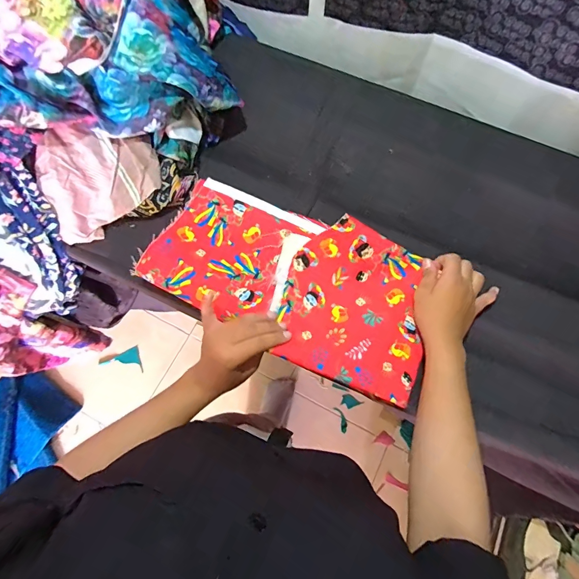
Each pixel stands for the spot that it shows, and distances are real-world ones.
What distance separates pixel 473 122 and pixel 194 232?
0.441 metres

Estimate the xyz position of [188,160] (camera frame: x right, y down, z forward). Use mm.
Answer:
(-145, -185, 532)

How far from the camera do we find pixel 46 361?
80.3cm

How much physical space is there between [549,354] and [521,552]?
355mm

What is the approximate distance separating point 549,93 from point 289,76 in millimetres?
493

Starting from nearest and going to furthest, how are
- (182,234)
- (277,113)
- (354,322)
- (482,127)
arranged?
(354,322) → (182,234) → (482,127) → (277,113)

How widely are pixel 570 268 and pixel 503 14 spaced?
17.54 inches

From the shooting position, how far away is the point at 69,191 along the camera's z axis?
1.618ft

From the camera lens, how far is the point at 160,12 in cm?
48.2

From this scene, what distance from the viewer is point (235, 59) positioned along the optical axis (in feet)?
2.041

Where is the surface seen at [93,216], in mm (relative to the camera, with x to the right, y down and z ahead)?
(-273, -102, 520)

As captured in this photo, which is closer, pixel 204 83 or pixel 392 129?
pixel 204 83

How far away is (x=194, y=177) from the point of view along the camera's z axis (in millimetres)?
548

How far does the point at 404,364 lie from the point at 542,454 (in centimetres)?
29.8

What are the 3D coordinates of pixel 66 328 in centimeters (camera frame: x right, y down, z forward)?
(-45.1, 8.0, 75.1)

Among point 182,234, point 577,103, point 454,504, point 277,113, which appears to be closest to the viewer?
point 454,504

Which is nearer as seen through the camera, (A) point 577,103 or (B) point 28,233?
(B) point 28,233

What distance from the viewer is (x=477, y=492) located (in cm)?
36.1

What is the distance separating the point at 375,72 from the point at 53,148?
672mm

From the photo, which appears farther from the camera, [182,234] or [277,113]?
[277,113]

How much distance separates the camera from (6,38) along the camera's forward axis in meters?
0.387

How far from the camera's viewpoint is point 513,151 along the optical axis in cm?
54.2

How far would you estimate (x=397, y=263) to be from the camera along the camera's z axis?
0.490 metres
